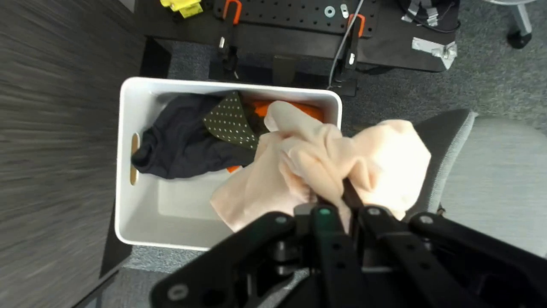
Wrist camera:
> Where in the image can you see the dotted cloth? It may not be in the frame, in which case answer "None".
(230,122)
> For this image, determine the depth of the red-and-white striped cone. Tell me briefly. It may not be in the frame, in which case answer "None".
None
